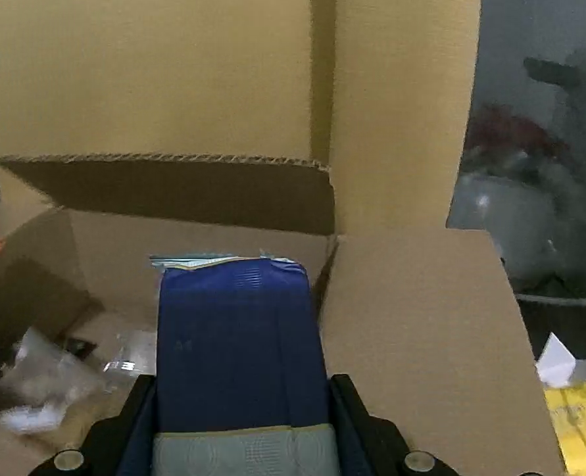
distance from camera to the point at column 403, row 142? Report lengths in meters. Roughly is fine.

Around 0.25 meters

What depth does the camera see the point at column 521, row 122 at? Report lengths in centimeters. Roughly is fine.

Around 53 centimeters

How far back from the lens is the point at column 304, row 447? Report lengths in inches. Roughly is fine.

Around 4 inches

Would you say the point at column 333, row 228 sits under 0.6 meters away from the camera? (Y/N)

Y

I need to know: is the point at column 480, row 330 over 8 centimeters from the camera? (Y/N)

Y

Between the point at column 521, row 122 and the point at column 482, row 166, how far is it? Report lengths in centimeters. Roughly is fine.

Around 10 centimeters

